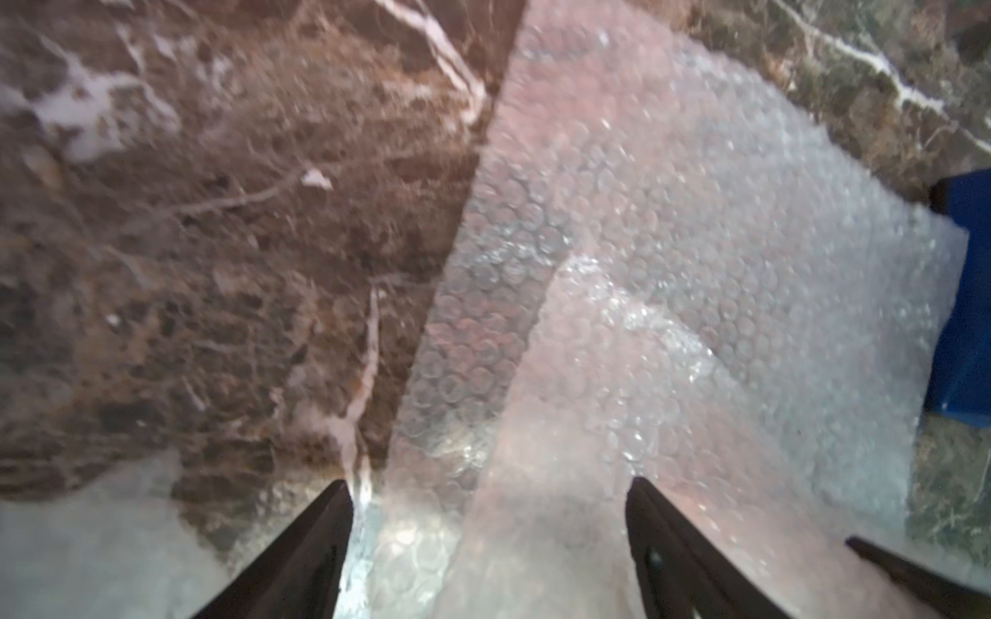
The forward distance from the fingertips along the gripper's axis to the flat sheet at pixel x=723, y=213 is 4.6 inches.
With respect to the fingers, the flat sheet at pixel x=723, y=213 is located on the right.
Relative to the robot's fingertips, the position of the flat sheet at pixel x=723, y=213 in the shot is higher.
